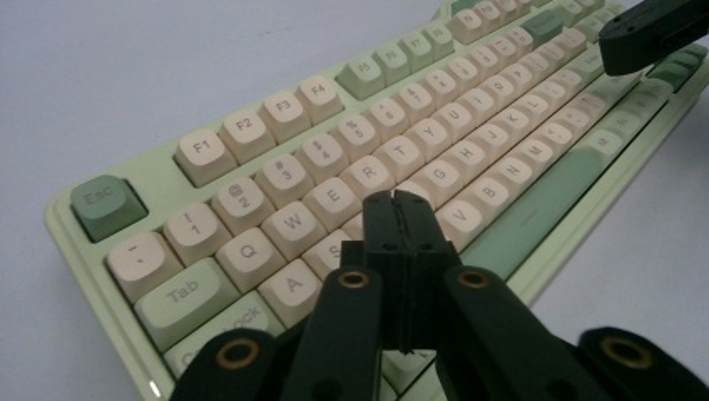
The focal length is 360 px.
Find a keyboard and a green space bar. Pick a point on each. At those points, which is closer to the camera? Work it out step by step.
Keyboard: pixel (475, 116), depth ≈ 17.9 cm
Green space bar: pixel (499, 251), depth ≈ 13.7 cm
Depths: 13.7 < 17.9
Closer: green space bar
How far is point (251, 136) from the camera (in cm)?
14.6
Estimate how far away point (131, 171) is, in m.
0.14
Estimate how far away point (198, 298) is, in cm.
11.3
